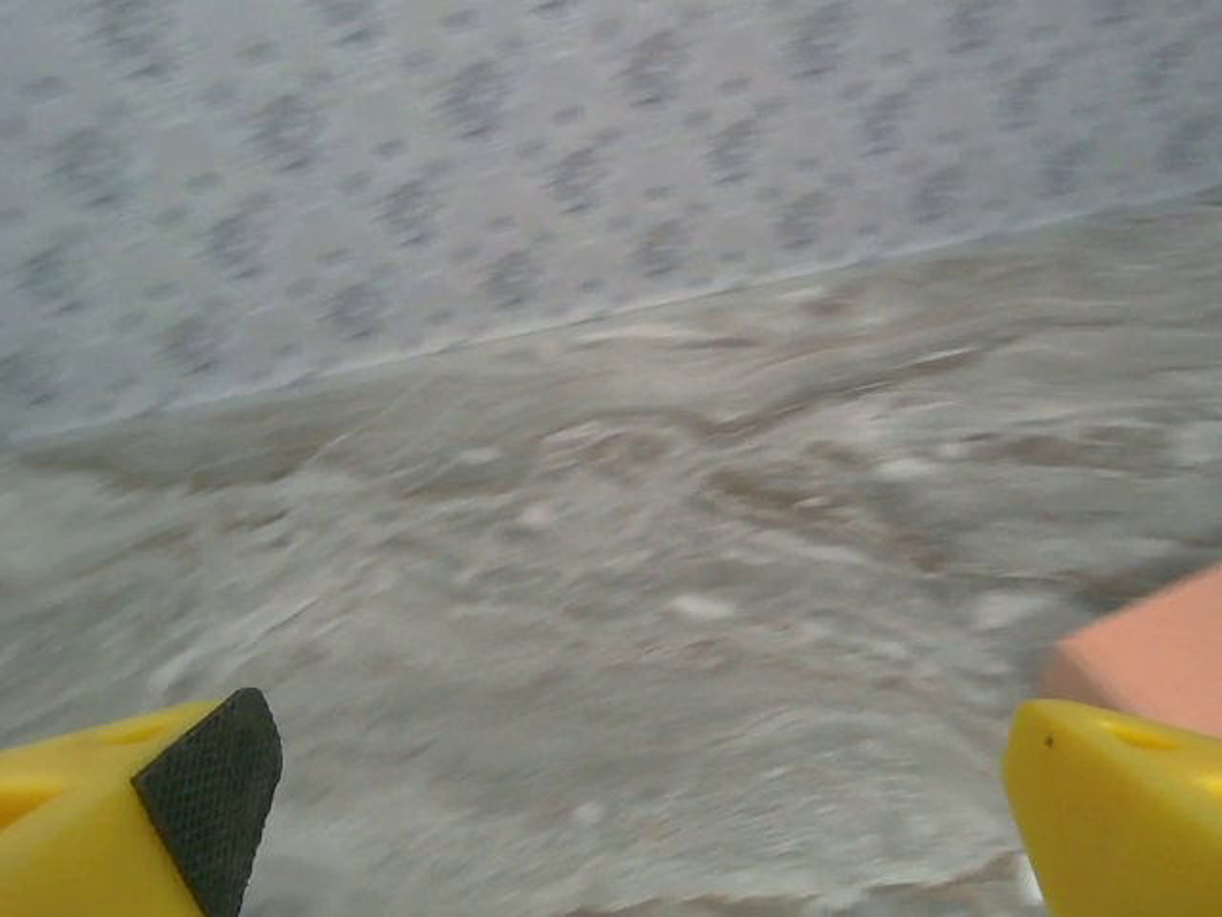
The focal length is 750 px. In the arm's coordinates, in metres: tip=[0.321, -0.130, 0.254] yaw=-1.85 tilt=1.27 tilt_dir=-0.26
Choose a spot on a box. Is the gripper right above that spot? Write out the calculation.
Box: at (1146, 648)
Spot straight below the gripper: below the image
Error right in the image ≈ 0.198 m
Error up in the image ≈ 0.125 m
Image right, in the arm's axes = (cos(yaw), sin(yaw)) = (cos(-1.85), sin(-1.85)) = (-0.276, -0.961)
Image up, in the arm's axes = (-sin(yaw), cos(yaw)) = (0.961, -0.276)
Move = error right × image right + error up × image up = 0.198 × (-0.276, -0.961) + 0.125 × (0.961, -0.276) = (0.065, -0.225) m
Goal = tip + move = (0.321, -0.130) + (0.065, -0.225) = (0.386, -0.355) m
Distance to move = √(0.065² + (-0.225)²) = 0.234 m
Lined up (within 0.02 m)? 0.234 ≥ 0.02, so no
